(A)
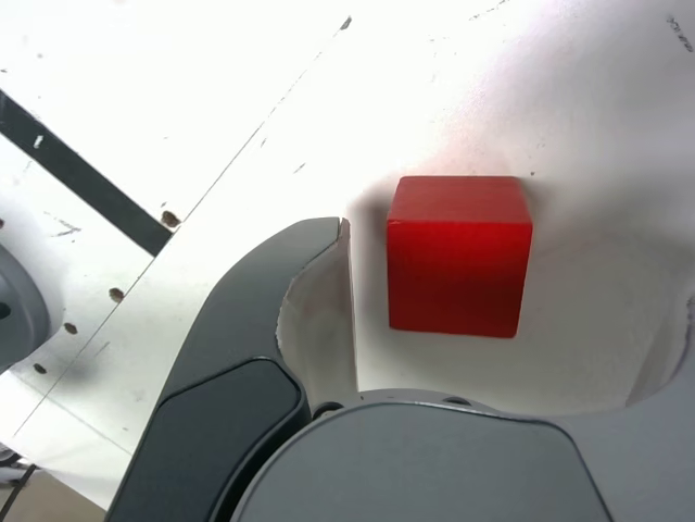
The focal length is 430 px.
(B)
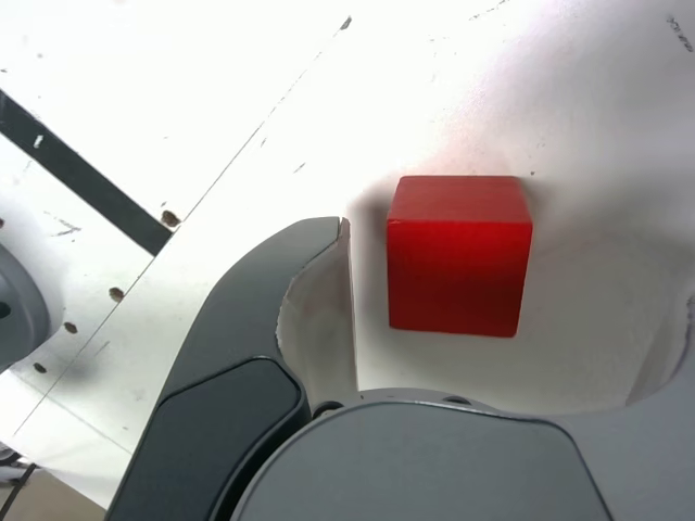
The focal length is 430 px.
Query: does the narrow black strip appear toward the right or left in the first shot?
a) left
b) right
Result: a) left
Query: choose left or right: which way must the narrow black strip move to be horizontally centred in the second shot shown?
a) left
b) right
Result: b) right
